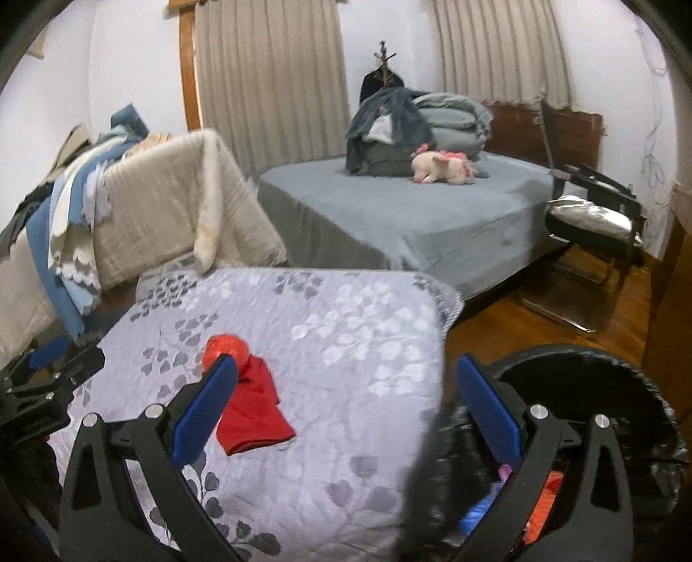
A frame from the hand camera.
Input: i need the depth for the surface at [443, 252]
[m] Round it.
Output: About 0.73 m from the camera.
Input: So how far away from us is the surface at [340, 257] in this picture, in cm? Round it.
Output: 88 cm, roughly.
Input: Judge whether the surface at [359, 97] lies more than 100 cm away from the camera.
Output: yes
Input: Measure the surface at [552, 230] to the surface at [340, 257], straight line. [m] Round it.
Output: Around 0.84 m, point to point.
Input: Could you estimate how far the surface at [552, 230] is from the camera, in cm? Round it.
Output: The depth is 80 cm.
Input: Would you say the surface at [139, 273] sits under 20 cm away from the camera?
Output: no
